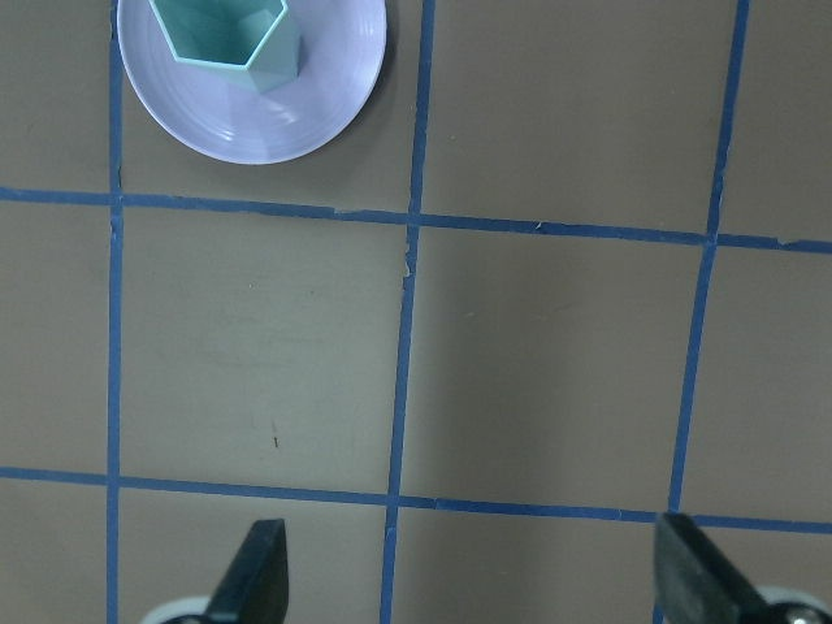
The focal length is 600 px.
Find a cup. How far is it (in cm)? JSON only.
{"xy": [241, 39], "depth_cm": 46.9}
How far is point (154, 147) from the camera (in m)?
0.485
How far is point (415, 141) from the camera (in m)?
0.481
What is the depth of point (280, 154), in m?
0.463
